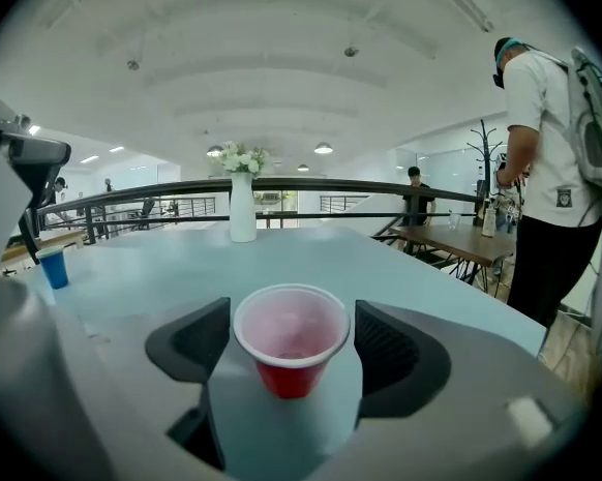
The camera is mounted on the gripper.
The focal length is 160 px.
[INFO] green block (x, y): green block not visible
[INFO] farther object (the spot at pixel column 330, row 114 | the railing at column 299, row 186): the spot at pixel column 330, row 114
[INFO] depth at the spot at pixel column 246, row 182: 0.49 m
